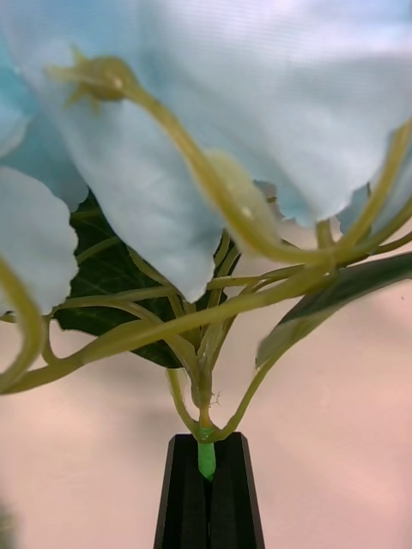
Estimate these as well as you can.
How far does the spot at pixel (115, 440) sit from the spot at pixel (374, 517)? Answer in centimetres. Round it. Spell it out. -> Ten centimetres
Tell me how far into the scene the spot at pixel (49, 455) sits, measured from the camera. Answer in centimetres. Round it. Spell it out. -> Fourteen centimetres
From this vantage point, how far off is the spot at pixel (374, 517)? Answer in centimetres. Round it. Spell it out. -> Twelve centimetres
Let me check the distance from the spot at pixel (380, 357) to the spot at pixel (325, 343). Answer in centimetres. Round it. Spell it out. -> Two centimetres
